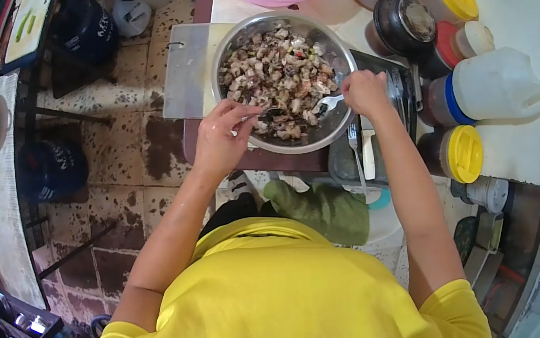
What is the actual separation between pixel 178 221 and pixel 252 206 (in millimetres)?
905

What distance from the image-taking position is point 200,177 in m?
0.32

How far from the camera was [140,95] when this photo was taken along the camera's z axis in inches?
44.93

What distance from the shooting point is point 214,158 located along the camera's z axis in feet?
1.03

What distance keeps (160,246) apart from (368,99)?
0.38m

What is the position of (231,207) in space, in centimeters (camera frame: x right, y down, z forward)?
(-18.5, 18.9, 116.5)

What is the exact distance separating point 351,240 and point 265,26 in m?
0.51

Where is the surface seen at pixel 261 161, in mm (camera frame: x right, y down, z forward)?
(-20, -18, 547)

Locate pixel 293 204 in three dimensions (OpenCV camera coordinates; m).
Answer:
(0.051, 0.075, 0.513)

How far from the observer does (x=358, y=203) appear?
60.2 cm

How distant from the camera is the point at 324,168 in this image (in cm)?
57.6

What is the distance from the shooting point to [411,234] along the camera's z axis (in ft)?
1.00

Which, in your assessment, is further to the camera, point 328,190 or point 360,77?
point 328,190

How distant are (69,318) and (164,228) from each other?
2.05m

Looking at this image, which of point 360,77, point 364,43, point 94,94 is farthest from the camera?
point 94,94

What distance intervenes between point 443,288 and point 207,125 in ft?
1.17

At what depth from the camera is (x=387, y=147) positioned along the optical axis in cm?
34.2

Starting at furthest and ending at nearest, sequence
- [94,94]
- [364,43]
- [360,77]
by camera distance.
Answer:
[94,94]
[364,43]
[360,77]

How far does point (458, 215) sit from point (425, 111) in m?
1.58

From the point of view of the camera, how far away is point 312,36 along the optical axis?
506 millimetres

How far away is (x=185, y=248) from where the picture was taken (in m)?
0.31

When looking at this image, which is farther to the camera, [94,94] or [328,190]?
[94,94]
